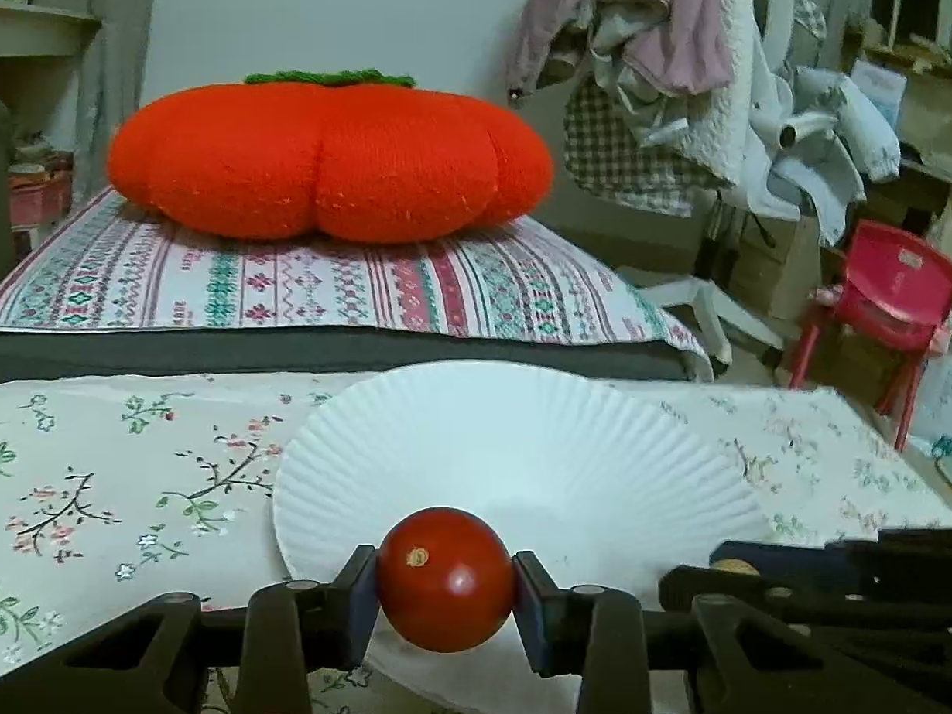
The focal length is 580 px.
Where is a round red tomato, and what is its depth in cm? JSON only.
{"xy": [444, 579], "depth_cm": 13.1}
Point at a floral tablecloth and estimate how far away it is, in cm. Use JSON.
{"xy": [35, 487], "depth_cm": 22.4}
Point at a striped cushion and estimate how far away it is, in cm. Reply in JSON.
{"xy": [306, 280], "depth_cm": 35.7}
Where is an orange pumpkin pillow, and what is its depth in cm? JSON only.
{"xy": [329, 158], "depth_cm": 32.4}
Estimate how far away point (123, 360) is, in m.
0.305
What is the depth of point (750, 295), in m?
1.874
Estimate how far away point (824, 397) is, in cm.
49.1
